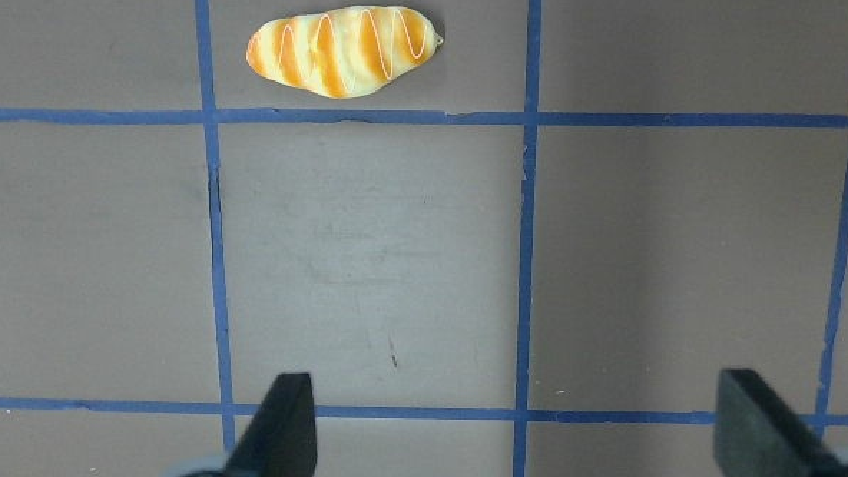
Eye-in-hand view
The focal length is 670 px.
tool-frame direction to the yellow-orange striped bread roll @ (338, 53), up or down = Up.
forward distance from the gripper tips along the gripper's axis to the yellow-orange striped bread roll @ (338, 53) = 12.5 in.
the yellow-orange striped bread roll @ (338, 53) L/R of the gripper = Left.
